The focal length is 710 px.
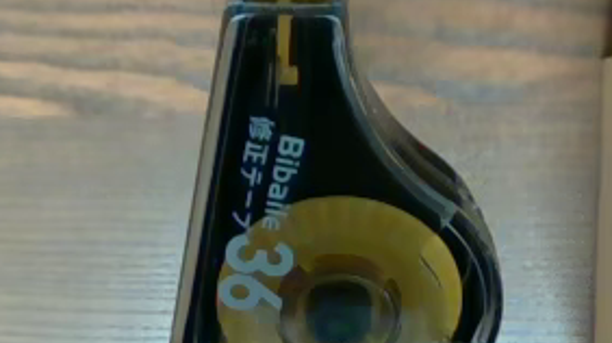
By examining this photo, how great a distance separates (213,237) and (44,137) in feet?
0.639

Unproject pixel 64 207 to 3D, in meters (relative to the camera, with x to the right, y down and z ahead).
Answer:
(-0.087, 0.013, 0.256)

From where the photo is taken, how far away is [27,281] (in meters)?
0.259

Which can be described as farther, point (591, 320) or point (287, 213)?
point (591, 320)

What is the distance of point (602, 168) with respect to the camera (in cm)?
24.3

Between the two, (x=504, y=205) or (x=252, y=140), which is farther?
(x=504, y=205)

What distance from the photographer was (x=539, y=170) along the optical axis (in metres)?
0.244

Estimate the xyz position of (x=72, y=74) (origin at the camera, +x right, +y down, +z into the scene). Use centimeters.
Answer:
(-8.3, -3.4, 25.1)

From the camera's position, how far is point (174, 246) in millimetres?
254

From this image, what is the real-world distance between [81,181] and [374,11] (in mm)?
120

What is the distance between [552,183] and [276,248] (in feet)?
0.620

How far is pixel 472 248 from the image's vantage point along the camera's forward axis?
0.260 ft

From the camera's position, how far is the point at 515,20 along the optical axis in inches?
9.45

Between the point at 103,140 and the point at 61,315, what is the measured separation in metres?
0.066

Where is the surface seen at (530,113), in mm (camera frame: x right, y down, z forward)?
(78, -20, 243)

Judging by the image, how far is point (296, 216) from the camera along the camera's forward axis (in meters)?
0.077

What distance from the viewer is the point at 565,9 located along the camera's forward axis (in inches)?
9.40

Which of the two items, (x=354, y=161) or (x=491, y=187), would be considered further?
(x=491, y=187)

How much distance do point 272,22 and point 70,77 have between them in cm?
19.6

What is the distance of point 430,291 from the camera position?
79mm
